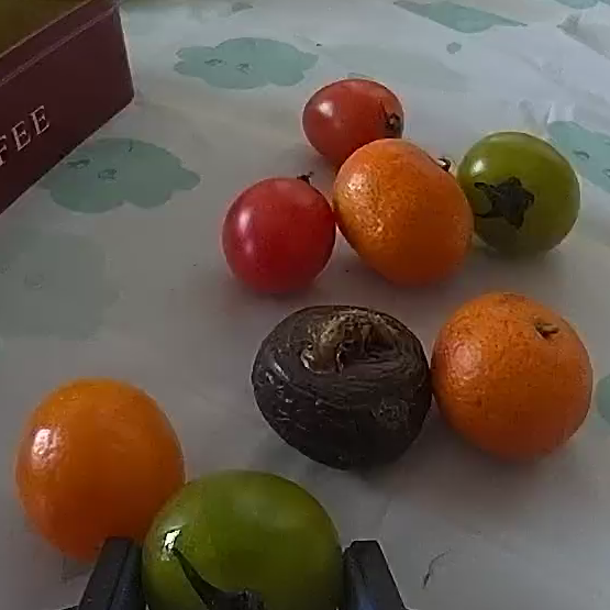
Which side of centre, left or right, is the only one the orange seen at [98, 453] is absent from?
right
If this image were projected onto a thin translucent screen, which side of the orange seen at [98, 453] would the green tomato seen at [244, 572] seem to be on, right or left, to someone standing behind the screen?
left
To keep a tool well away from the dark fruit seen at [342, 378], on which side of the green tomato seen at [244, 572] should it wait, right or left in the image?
left
